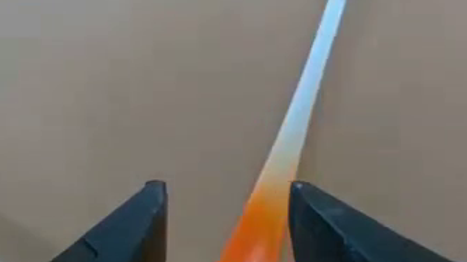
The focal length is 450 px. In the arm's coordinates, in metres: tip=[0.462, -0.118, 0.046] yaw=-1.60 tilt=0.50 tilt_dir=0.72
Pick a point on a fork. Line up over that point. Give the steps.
Fork: at (312, 90)
Going straight down, the gripper lands at: (282, 183)
Gap right in the image ≈ 0.009 m
Gap up in the image ≈ 0.034 m
Image right, in the arm's axes = (cos(yaw), sin(yaw)) = (cos(-1.60), sin(-1.60)) = (-0.029, -1.000)
Image up, in the arm's axes = (-sin(yaw), cos(yaw)) = (1.000, -0.029)
Move = gap right * image right + gap up * image up = 0.009 * (-0.029, -1.000) + 0.034 * (1.000, -0.029) = (0.034, -0.010) m
Goal = tip + move = (0.462, -0.118) + (0.034, -0.010) = (0.496, -0.128) m
Length of the move = sqrt(0.034^2 + (-0.010)^2) = 0.035 m
Already lined up (within 0.02 m)? 0.035 >= 0.02, so no
